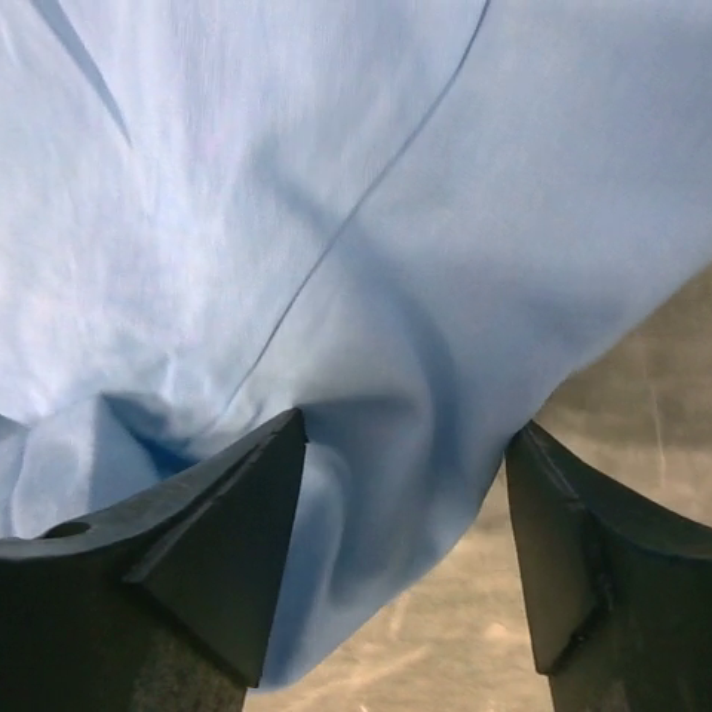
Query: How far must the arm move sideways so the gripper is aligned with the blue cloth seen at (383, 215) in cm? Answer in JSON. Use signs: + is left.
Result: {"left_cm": 0.5}
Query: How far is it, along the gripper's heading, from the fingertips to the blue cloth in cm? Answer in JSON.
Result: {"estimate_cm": 4.0}
